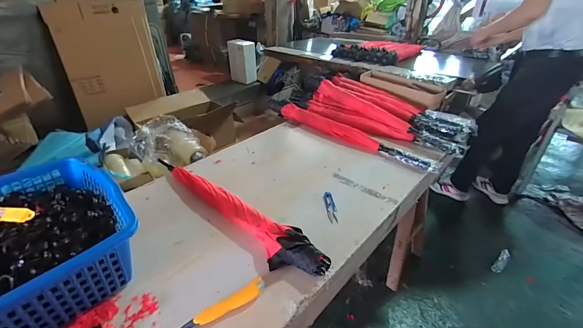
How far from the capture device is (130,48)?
6.035 feet

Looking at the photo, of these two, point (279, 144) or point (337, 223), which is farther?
point (279, 144)

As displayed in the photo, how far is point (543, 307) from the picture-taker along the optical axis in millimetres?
1265

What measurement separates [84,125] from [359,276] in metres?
1.788

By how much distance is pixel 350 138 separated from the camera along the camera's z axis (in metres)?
1.143

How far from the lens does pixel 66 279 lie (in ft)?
1.598

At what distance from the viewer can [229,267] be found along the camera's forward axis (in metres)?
0.666

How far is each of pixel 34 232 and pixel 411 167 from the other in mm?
981

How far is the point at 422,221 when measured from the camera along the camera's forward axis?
4.609ft

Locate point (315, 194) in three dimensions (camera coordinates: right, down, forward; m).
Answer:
(0.069, 0.087, 0.874)

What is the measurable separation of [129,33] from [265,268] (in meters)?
1.787

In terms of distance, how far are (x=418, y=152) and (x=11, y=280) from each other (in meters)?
1.132

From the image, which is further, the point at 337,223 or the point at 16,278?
the point at 337,223

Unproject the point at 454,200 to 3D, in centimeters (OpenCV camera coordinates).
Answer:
(99.6, 22.2, 184.0)

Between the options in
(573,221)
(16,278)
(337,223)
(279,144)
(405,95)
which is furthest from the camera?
(573,221)

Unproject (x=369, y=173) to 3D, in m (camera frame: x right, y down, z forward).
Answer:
(0.251, 0.031, 0.967)

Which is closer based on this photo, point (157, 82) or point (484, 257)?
point (484, 257)

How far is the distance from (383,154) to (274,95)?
6.583 feet

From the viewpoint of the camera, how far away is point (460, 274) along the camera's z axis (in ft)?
4.659

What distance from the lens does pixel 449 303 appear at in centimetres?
132.0

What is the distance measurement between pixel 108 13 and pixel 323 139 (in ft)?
4.990

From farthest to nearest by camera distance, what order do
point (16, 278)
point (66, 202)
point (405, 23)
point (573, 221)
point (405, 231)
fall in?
point (405, 23) > point (573, 221) > point (405, 231) > point (66, 202) > point (16, 278)

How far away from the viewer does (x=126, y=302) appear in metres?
0.588
